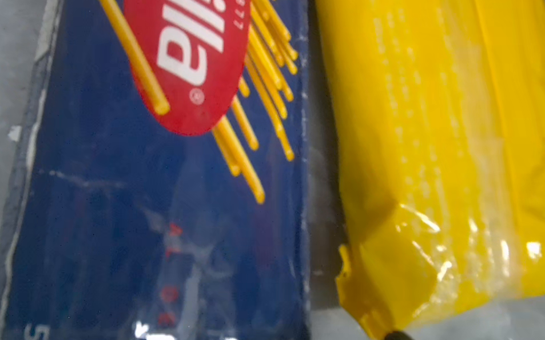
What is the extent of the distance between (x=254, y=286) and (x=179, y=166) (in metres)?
0.028

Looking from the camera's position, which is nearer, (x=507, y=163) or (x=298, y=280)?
(x=298, y=280)

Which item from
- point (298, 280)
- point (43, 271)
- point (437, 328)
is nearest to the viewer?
point (43, 271)

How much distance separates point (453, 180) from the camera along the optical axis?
0.378ft

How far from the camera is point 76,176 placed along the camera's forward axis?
71mm

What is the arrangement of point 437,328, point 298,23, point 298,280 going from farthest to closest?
point 437,328, point 298,23, point 298,280

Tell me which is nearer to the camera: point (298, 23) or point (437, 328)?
point (298, 23)

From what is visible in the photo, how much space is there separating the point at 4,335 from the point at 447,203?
0.352 ft

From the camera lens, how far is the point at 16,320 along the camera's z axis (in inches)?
2.46

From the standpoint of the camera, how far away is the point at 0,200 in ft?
0.318

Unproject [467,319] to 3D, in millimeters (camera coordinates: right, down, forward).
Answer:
(64, 47, 150)

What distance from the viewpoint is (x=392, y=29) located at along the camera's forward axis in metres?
0.116

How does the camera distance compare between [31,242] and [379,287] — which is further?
[379,287]

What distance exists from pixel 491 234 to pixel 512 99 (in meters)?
0.038

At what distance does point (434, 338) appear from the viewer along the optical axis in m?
0.144

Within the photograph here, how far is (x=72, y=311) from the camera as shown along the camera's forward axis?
2.57 inches

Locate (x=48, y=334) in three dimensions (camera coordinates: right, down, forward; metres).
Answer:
(-0.039, 0.027, 0.063)

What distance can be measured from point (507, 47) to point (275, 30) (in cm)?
7.0

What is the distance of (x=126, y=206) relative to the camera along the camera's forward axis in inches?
2.87

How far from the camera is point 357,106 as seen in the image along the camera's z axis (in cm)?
11.6

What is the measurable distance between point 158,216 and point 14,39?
8.1 centimetres

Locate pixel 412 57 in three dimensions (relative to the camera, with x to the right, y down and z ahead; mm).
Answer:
(38, -30, 116)
